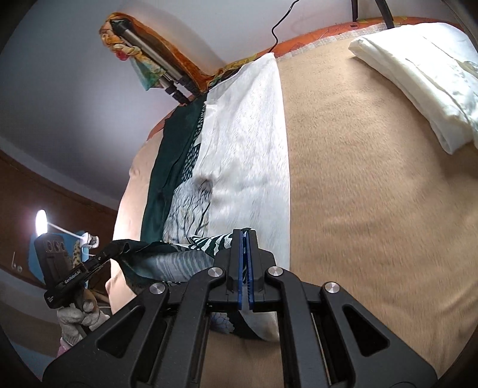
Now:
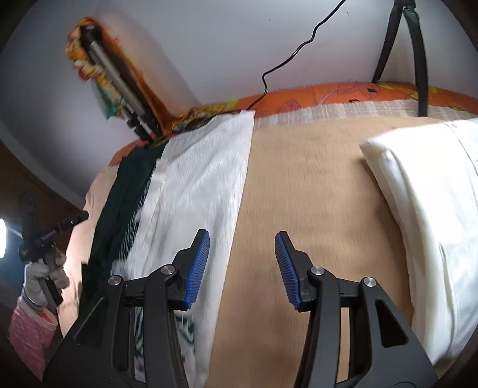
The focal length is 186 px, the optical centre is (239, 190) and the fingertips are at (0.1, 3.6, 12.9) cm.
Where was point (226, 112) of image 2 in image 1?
[250, 61]
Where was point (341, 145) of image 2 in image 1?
[338, 53]
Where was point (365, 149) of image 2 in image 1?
[352, 48]
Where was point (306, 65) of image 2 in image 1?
[301, 17]
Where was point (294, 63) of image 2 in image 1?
[292, 16]
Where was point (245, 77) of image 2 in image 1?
[258, 35]
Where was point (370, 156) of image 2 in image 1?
[356, 50]
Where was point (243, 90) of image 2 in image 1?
[258, 46]
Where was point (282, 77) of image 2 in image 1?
[286, 30]
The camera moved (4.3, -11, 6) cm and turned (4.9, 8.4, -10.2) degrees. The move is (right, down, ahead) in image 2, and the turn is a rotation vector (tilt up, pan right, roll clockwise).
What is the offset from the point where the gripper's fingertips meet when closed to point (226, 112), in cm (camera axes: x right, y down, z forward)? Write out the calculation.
In image 1: (250, 61)
Lens distortion: too large to triangulate
Estimated depth ≈ 29.5 cm
Right of the camera ≈ -2.3 cm
Down from the camera ≈ -13.2 cm
Offset = (right, down, depth) − fingertips = (-2.3, -13.2, 29.5) − (0.1, 3.6, 12.9) = (-2.4, -16.8, 16.6) cm
Would the fingertips close on that exact spot? no
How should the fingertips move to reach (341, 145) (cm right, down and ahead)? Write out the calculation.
In image 1: (338, 53)
Lens distortion: too large to triangulate
Estimated depth ≈ 16.1 cm
Right of the camera ≈ 10.2 cm
Down from the camera ≈ -4.5 cm
Offset = (right, down, depth) − fingertips = (10.2, -4.5, 16.1) − (0.1, 3.6, 12.9) = (10.1, -8.1, 3.2) cm
Would the fingertips close on that exact spot? no
